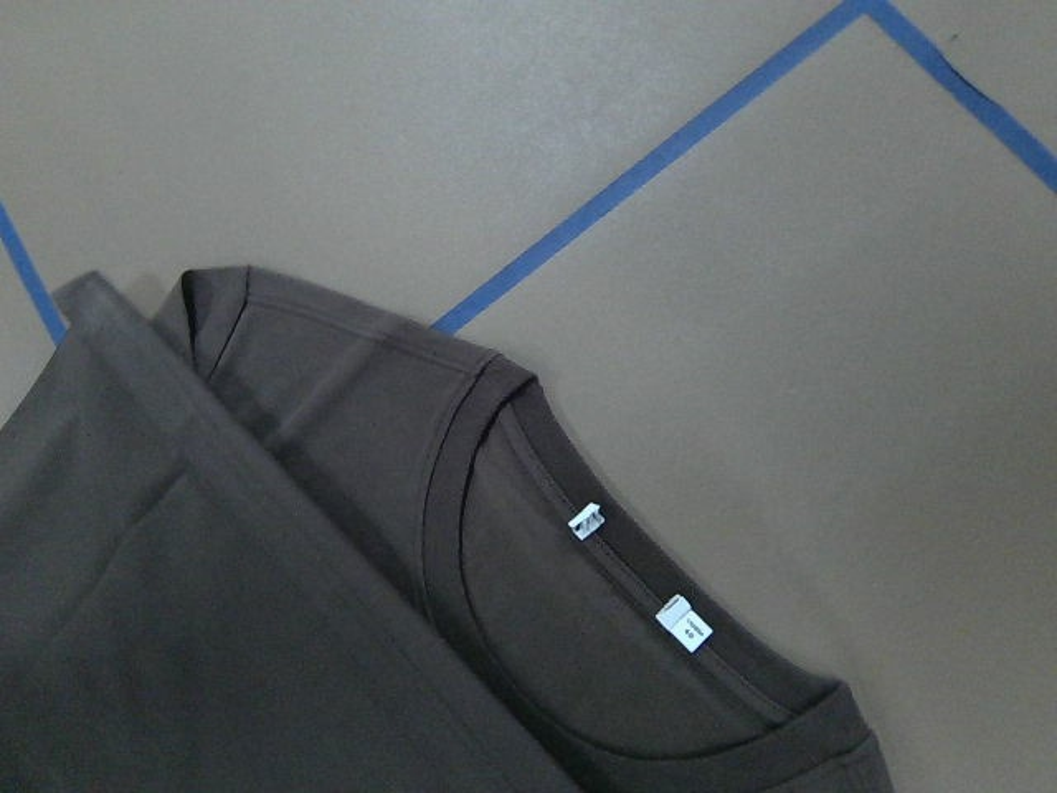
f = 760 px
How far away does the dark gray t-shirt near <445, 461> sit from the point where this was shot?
Approximately 33.4 centimeters.
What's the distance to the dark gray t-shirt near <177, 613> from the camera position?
Approximately 35.3 centimeters.
